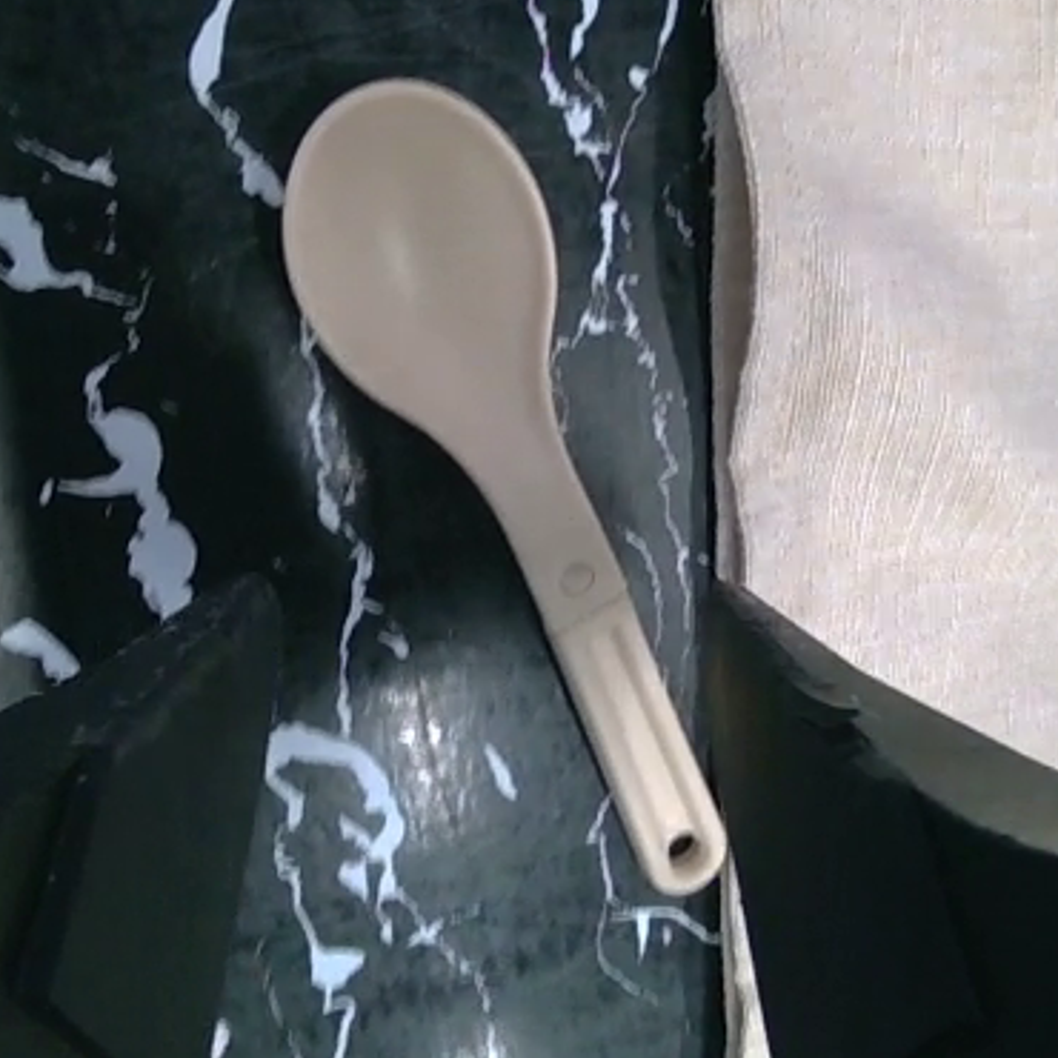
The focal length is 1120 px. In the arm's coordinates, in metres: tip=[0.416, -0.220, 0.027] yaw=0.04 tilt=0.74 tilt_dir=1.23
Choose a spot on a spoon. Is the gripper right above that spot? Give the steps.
Spoon: at (421, 258)
Going straight down, the gripper lands at: (463, 581)
Error right in the picture ≈ -0.007 m
Error up in the picture ≈ 0.046 m
Picture right, in the arm's axes = (cos(yaw), sin(yaw)) = (cos(0.04), sin(0.04)) = (0.999, 0.040)
Picture up, in the arm's axes = (-sin(yaw), cos(yaw)) = (-0.040, 0.999)
Move = error right × picture right + error up × picture up = -0.007 × (0.999, 0.040) + 0.046 × (-0.040, 0.999) = (-0.009, 0.046) m
Goal = tip + move = (0.416, -0.220) + (-0.009, 0.046) = (0.407, -0.174) m
Distance to move = √((-0.009)² + 0.046²) = 0.047 m
Lined up (within 0.02 m)? 0.047 ≥ 0.02, so no
